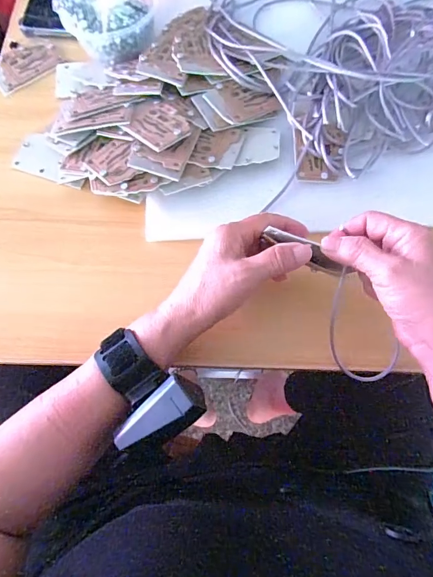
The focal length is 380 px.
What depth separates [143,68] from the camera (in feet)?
1.314

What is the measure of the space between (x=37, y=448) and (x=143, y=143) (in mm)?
283

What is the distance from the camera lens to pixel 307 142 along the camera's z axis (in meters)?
0.387

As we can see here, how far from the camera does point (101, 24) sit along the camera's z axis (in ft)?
1.384

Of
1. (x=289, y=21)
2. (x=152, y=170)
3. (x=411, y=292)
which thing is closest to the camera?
(x=411, y=292)

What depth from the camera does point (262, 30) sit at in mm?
466

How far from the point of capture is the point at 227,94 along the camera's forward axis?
408 millimetres

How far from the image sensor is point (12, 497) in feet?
0.864

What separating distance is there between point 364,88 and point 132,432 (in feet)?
1.379

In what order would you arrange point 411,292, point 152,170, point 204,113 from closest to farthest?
1. point 411,292
2. point 152,170
3. point 204,113

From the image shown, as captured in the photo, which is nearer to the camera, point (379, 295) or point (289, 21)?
point (379, 295)

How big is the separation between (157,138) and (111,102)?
83mm

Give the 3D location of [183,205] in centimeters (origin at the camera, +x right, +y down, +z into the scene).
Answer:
(-3.4, -8.5, 38.7)

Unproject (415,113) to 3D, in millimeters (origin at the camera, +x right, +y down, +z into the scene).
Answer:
(213, -187, 408)

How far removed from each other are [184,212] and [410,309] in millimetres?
228

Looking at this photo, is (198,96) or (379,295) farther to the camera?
(198,96)

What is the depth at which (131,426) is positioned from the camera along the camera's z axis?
10.77 inches

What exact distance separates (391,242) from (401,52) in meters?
0.279

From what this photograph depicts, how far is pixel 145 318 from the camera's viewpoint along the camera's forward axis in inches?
11.64

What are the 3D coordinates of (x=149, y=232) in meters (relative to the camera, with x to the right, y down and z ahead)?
(-0.067, -0.056, 0.378)

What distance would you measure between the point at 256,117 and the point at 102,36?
19.9 cm

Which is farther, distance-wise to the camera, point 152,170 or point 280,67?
point 280,67

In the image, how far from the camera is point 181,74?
0.402 meters
